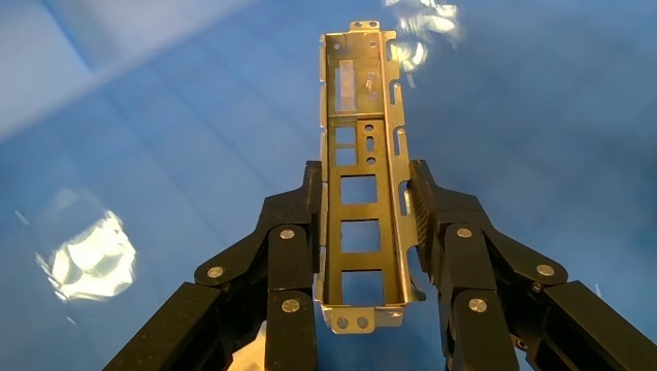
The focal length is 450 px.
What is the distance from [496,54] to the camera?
0.268m

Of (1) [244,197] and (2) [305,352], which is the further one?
(1) [244,197]

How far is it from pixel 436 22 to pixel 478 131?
9.7cm

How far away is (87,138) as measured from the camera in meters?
0.271

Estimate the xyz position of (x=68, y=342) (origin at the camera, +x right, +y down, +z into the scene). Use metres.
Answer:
(-0.116, 0.070, 0.204)

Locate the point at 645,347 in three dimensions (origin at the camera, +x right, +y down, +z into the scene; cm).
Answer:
(6.0, 3.1, 8.3)

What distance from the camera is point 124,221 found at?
0.773 feet

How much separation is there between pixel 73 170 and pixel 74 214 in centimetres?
3.1

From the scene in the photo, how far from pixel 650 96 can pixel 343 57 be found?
0.170 m

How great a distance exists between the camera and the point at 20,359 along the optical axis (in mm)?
202

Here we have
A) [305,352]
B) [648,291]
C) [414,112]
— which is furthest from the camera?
[414,112]

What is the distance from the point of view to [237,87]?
0.281 meters

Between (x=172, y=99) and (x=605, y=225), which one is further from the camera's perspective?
(x=172, y=99)

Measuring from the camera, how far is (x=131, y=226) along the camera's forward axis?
23.3cm

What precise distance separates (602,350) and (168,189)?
0.213 m

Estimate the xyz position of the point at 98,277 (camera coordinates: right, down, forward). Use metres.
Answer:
(-0.111, 0.044, 0.219)

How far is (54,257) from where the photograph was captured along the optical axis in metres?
0.229

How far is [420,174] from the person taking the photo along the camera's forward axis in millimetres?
152

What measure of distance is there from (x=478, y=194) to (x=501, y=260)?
4.33 inches

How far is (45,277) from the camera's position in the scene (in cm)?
22.3

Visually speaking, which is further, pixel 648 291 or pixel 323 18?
pixel 323 18

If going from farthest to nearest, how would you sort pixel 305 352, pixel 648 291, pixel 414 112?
pixel 414 112
pixel 648 291
pixel 305 352

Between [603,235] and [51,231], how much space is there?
0.271 meters
